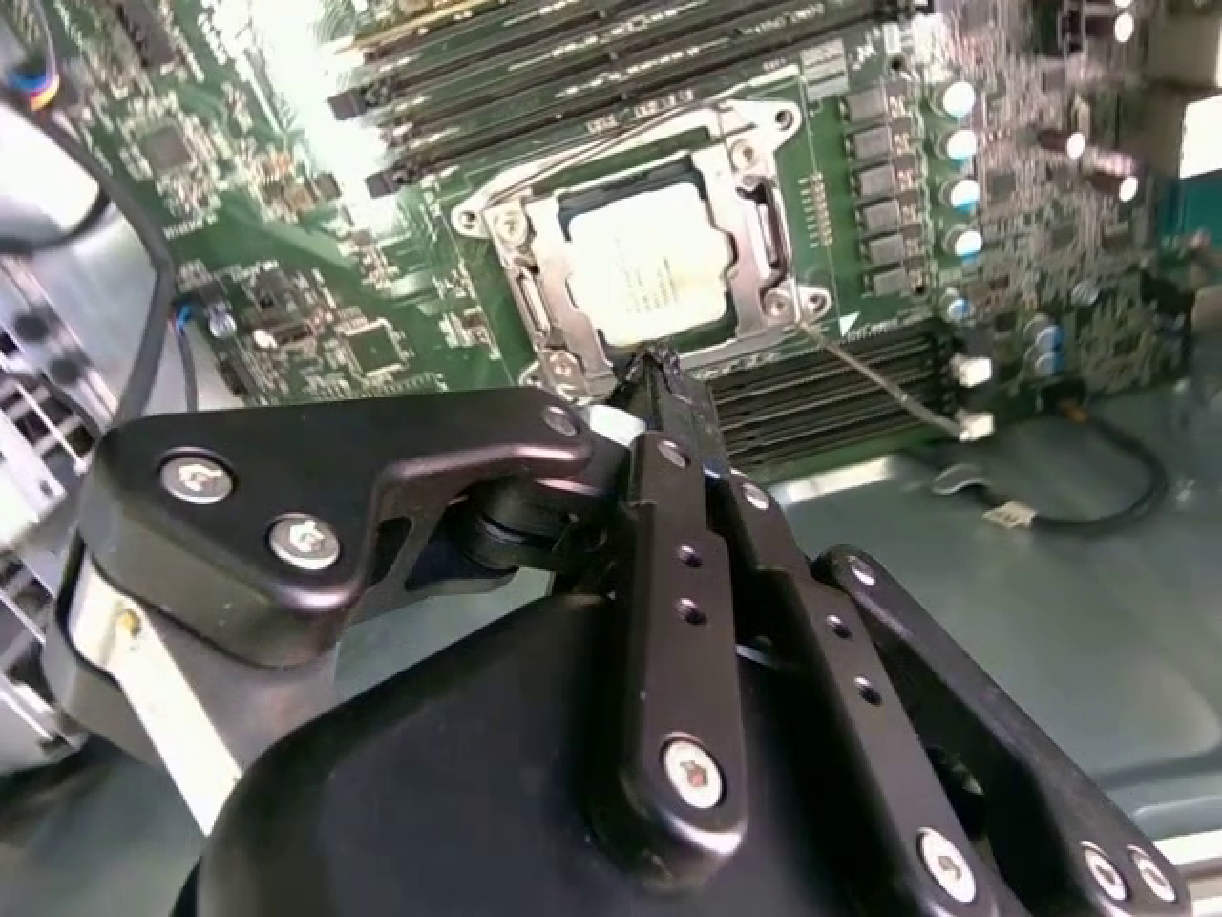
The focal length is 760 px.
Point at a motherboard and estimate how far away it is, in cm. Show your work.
Position in the image: (409, 195)
Edges: (170, 238), (1158, 238)
Size in the image = 1158 - 170 = 988 px
Real size ~ 30.1 cm
Depth = focal length * real size / size in the image = 760 * 30.1 / 988 = 23.2 cm
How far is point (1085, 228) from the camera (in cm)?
22.8
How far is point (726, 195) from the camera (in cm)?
21.4
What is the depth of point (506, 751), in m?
0.067
